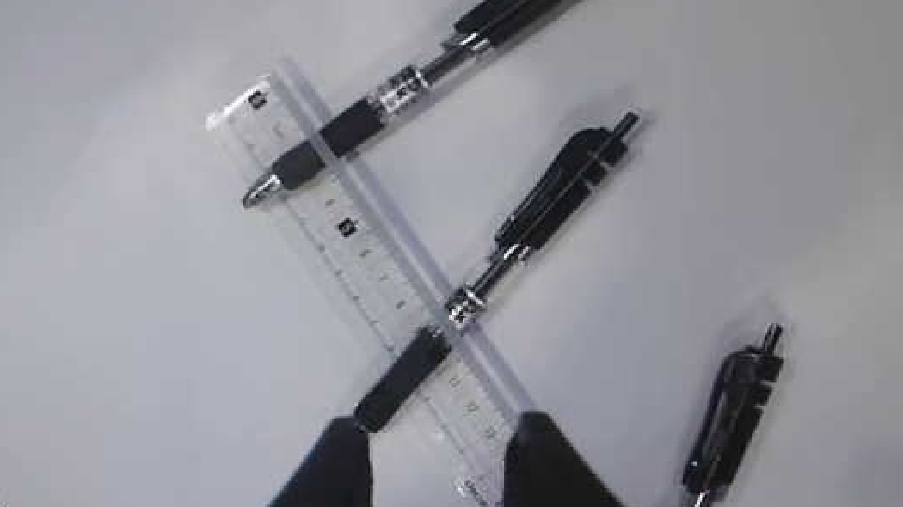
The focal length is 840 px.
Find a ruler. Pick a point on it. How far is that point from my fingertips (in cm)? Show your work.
Where the fingertips would meet: at (430, 439), depth ≈ 12.1 cm
Ruler: at (387, 287), depth ≈ 28.1 cm
Ahead = object depth − fingertip depth = 28.1 − 12.1 = 16.0 cm
Right of the fingertips ≈ -1.6 cm
Down from the fingertips ≈ -1.7 cm
Distance = √(ahead² + right² + down²) = √(16.0² + (-1.6)² + (-1.7)²) = 16.2 cm
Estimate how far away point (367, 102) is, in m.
0.27
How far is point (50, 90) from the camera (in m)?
0.30
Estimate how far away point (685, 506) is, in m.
0.27
